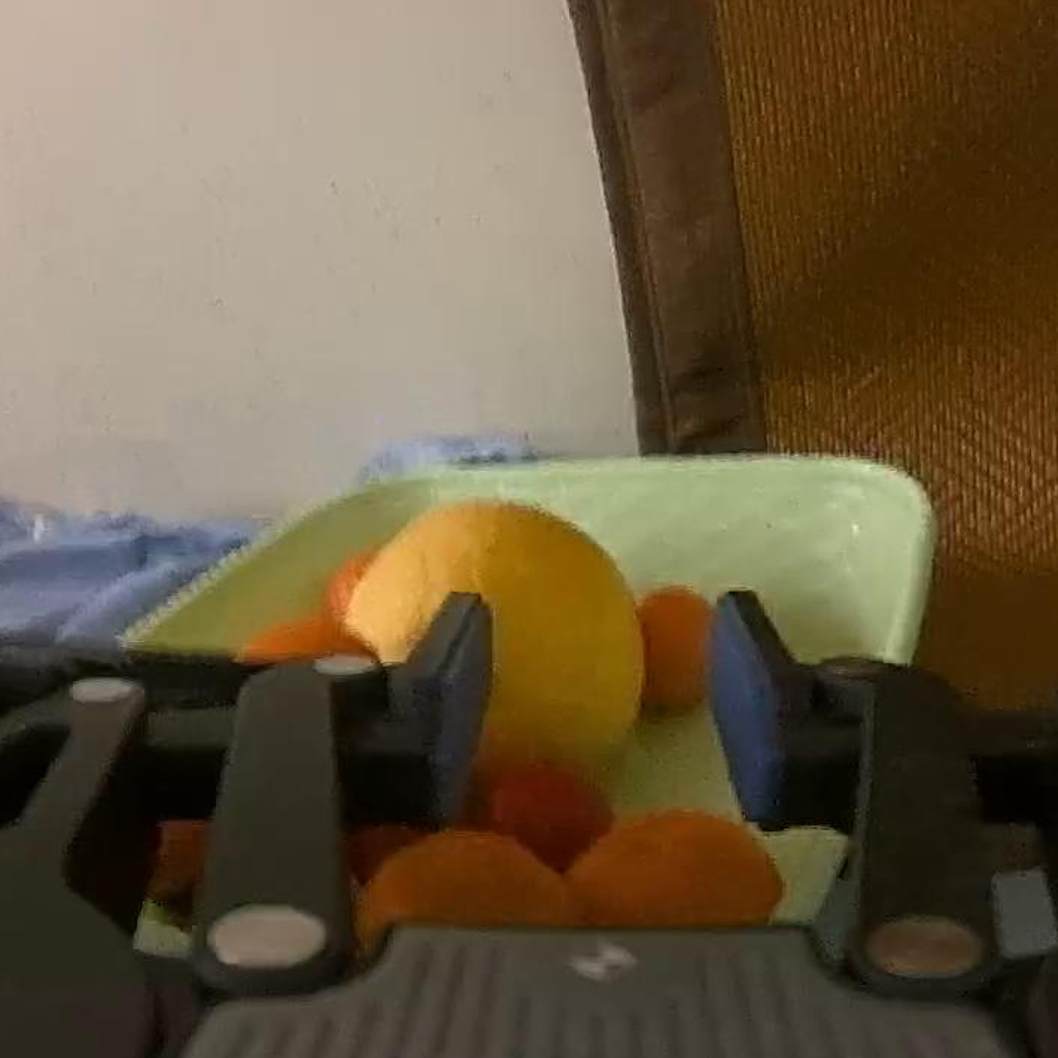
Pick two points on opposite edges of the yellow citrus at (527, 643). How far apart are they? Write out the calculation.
Physical size ≈ 6.4 cm
Endpoints: (403, 526), (628, 739)
Size in the image = √((628 - 403)² + (739 - 526)²) = 310 px
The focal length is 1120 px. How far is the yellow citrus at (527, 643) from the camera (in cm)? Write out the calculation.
Distance from the camera = focal length · physical size / size in the image = 1120 · 6.4 / 310 = 23.1 cm
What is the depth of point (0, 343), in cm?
39.6
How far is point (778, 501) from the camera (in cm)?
25.5
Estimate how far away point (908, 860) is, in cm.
6.6
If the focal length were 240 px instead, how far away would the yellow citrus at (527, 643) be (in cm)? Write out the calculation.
Distance from the camera = focal length · physical size / size in the image = 240 · 6.4 / 310 = 5.0 cm
